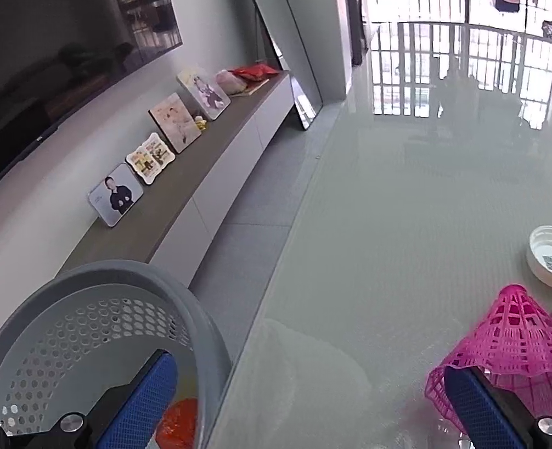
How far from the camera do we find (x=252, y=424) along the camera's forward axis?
12.5 cm

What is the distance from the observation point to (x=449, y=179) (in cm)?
21.9

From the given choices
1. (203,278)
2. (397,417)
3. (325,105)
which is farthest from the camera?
(325,105)

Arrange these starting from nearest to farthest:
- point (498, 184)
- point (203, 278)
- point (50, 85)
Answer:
point (498, 184), point (50, 85), point (203, 278)

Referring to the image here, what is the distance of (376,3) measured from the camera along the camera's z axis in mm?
2986

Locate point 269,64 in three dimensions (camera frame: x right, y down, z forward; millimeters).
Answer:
(-59, -941, 1825)

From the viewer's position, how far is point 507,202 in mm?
191

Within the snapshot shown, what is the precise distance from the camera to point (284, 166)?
65.42 inches

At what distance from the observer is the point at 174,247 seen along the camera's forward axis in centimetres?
87.9

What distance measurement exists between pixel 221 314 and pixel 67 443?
1043mm

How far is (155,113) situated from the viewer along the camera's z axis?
1070mm

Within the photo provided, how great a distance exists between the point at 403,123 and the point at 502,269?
0.606ft

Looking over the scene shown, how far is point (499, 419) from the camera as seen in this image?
60 millimetres

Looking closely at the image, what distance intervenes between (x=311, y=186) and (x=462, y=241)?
0.11 m

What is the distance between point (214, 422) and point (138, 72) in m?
1.21

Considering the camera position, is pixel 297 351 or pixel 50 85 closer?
pixel 297 351

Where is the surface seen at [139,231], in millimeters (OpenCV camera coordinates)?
(-371, 12, 860)

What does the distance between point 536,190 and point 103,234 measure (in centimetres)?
97.7

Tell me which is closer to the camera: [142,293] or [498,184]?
[498,184]

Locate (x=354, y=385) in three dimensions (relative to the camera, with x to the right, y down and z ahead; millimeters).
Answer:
(33, 68, 129)

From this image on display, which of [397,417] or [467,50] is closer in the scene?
[397,417]

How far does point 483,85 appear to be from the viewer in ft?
1.16

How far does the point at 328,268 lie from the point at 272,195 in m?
1.32
